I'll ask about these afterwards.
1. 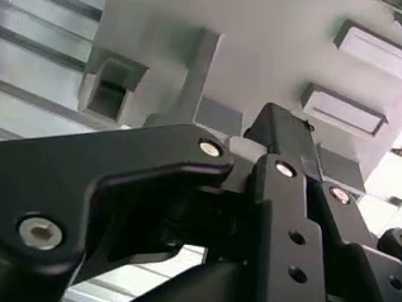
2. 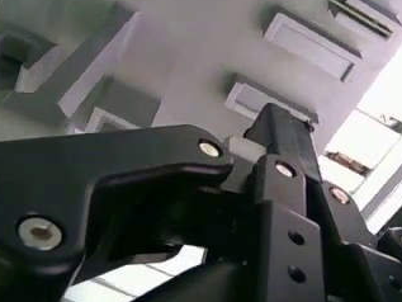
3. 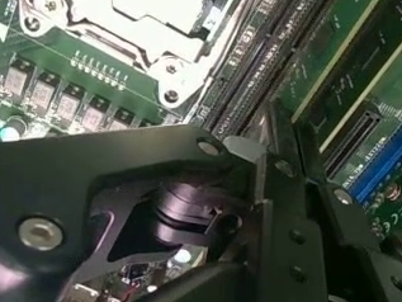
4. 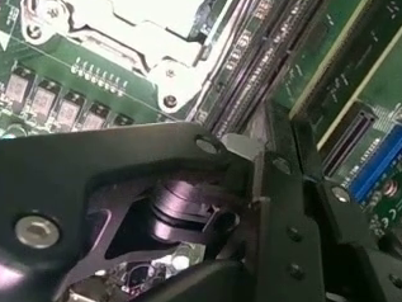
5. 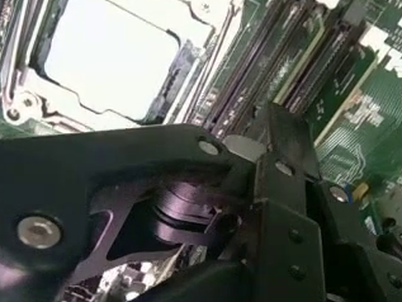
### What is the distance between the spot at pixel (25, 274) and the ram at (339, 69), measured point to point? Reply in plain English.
Estimated: 0.143 m.

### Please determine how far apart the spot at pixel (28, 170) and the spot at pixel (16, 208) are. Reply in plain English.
My estimate is 0.010 m.

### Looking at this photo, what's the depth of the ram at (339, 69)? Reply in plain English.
Looks like 0.182 m.

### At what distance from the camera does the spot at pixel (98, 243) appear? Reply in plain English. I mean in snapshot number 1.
0.101 m from the camera.

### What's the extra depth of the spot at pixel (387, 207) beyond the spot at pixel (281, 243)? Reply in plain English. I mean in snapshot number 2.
Around 0.260 m, I think.

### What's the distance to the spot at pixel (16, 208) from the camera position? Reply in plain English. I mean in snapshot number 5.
That's 0.076 m.

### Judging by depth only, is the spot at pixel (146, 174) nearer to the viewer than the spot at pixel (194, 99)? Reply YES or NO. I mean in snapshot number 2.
YES.

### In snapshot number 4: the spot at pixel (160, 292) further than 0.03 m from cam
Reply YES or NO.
YES.

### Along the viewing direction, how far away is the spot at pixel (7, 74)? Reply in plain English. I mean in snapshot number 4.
0.202 m or so.

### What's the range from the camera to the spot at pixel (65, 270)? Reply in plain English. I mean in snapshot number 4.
0.073 m, roughly.

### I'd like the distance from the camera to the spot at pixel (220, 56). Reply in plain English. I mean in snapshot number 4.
I'd estimate 0.189 m.

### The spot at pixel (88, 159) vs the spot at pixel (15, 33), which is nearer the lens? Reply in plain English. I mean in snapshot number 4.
That would be the spot at pixel (88, 159).

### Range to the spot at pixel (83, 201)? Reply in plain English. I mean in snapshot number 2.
Its depth is about 0.085 m.

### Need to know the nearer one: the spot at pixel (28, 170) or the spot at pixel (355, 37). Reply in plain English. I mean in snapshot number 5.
Looks like the spot at pixel (28, 170).

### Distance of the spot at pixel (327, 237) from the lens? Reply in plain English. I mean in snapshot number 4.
About 0.114 m.

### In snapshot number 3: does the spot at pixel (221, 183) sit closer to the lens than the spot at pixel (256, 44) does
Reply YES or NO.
YES.

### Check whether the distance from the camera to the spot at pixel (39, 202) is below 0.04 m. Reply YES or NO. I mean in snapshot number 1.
NO.

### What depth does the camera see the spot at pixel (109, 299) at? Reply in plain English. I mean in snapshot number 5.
Maybe 0.267 m.

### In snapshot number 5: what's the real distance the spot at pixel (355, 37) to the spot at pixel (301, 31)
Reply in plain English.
Looks like 0.020 m.

